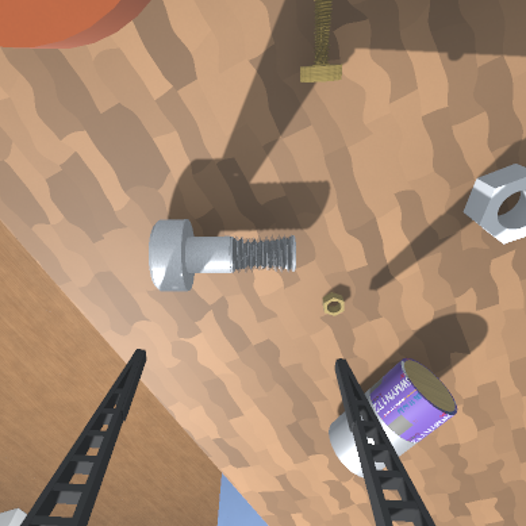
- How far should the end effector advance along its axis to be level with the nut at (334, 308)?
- 2.5 centimeters
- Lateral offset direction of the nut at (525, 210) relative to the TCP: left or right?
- Right
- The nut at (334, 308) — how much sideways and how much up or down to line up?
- 4.6 centimeters right, then 1.1 centimeters up
